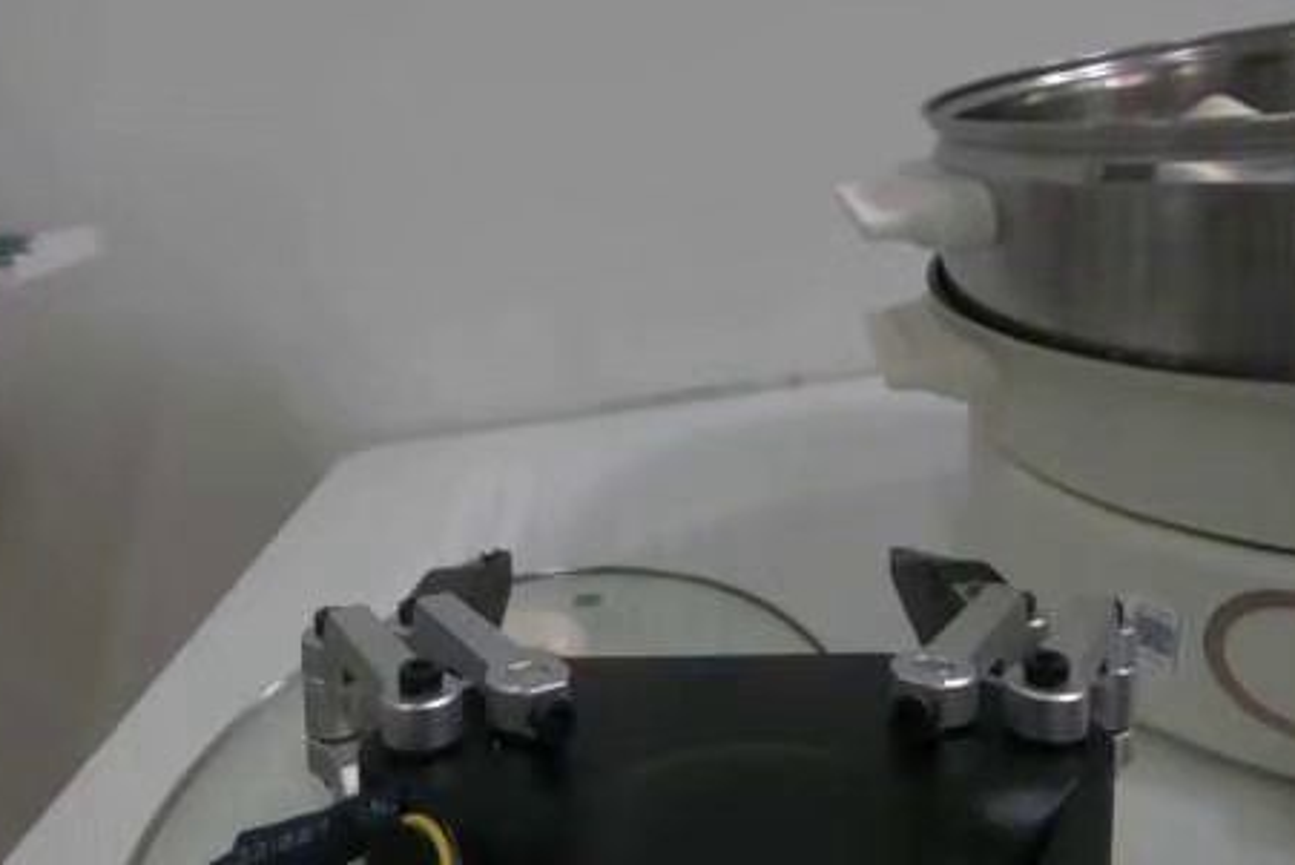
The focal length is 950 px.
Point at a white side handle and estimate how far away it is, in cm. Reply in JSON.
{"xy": [923, 205], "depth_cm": 32.7}
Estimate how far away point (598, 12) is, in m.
0.638
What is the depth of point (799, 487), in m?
0.563
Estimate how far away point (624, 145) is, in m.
0.666
